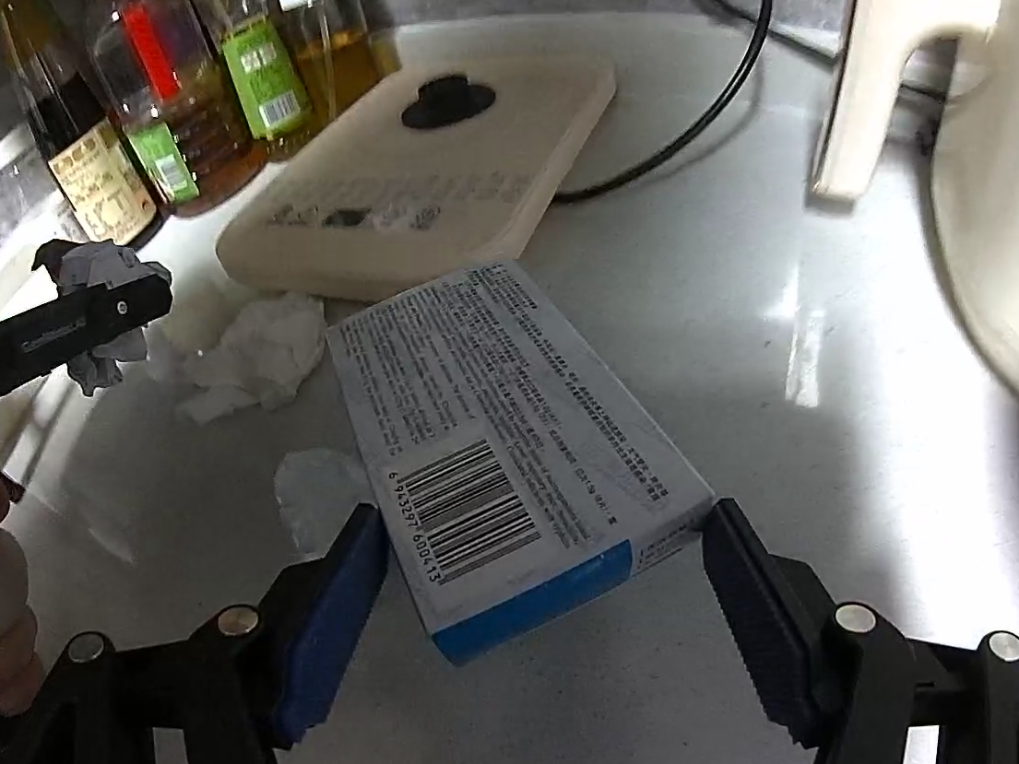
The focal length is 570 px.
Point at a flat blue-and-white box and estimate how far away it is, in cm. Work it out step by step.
Position in the image: (507, 411)
Endpoints: (376, 504), (622, 384)
Apparent size = sqrt((622 - 376)**2 + (504 - 384)**2) = 274 px
True size ~ 6.1 cm
Distance = focal length * true size / apparent size = 570 * 6.1 / 274 = 12.7 cm
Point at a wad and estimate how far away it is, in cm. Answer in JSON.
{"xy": [92, 264], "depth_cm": 18.0}
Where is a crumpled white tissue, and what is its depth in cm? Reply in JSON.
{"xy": [258, 356], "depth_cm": 21.4}
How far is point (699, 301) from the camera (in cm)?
21.4
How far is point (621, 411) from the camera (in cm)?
12.5
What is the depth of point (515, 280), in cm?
16.5
